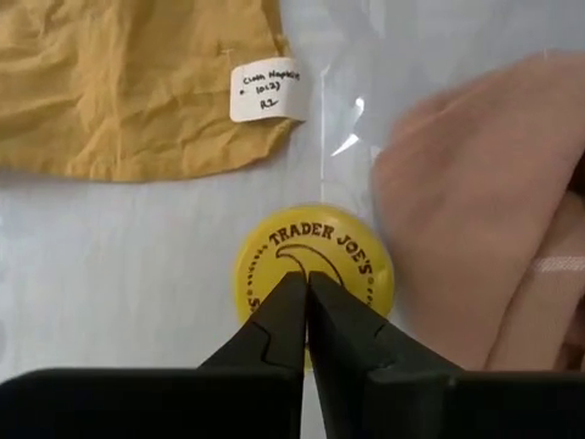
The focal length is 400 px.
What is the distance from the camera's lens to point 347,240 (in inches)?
4.39

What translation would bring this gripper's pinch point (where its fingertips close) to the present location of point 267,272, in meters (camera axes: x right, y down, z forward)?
(-0.012, -0.005, 0.005)

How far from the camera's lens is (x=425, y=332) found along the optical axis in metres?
0.192

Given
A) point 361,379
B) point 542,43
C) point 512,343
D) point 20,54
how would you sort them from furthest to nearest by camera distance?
1. point 20,54
2. point 542,43
3. point 512,343
4. point 361,379

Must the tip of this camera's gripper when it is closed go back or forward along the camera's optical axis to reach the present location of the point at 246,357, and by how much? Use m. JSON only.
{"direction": "back", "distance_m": 0.050}

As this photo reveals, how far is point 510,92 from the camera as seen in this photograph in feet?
0.647

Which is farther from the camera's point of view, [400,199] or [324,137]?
[324,137]

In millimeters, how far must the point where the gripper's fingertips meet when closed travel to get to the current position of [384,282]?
22

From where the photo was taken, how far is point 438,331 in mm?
190

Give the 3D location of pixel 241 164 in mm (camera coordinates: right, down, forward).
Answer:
(-29, -32, 226)

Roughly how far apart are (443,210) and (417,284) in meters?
0.038

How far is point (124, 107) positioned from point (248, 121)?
7.3cm

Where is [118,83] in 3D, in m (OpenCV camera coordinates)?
(-0.101, -0.079, 0.223)

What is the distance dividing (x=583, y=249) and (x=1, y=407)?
21.5 cm

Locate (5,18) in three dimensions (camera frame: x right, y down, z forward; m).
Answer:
(-0.188, -0.131, 0.247)

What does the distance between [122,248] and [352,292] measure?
0.176m

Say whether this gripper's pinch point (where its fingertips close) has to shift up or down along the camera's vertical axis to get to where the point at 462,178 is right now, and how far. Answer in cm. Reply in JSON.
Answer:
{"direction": "up", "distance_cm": 4.0}

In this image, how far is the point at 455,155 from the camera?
19.9 centimetres

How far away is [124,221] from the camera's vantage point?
0.238 m

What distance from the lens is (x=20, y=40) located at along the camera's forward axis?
0.792ft

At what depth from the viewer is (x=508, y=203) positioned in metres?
0.189

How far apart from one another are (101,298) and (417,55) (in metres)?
0.234

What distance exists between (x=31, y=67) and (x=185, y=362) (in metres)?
0.206

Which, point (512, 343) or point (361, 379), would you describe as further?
point (512, 343)

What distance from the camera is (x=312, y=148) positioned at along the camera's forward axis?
0.227 metres

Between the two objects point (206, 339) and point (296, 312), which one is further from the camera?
point (206, 339)

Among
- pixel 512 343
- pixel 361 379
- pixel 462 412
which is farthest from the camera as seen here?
pixel 512 343
